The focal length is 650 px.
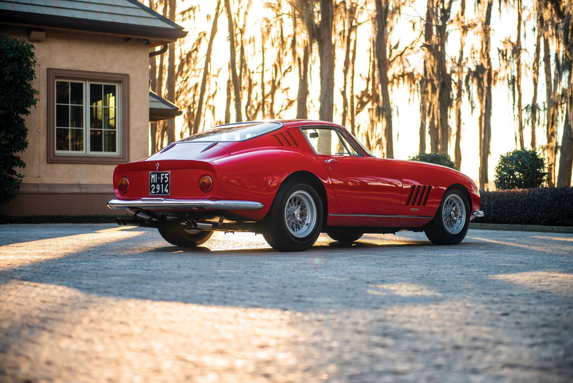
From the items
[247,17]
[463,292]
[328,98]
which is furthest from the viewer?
[247,17]

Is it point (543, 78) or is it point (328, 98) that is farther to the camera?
point (543, 78)

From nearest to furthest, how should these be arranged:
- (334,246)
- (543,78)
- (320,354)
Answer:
(320,354) < (334,246) < (543,78)

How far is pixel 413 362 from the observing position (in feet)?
8.30

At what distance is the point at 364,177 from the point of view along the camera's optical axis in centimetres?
754

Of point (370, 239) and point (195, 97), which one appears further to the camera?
point (195, 97)

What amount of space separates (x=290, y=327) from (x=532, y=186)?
16.3m

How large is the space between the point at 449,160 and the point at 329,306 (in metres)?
15.9

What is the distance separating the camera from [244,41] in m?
33.6

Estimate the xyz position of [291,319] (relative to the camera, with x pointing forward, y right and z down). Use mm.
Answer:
(3246, 27, 638)

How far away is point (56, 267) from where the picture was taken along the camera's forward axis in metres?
5.10

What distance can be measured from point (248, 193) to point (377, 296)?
8.87 feet

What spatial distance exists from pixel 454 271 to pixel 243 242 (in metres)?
3.86

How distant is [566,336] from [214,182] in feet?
12.8

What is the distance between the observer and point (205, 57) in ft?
106

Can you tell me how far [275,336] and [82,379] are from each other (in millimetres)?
909

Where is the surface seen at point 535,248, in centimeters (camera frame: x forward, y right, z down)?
(805, 308, 70)

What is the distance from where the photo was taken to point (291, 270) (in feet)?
16.7

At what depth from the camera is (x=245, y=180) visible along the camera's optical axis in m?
6.38

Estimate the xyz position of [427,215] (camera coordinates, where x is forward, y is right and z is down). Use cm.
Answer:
(827, 180, 31)

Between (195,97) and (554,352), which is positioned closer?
(554,352)

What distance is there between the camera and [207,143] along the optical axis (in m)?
7.00

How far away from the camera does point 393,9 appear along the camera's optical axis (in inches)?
814
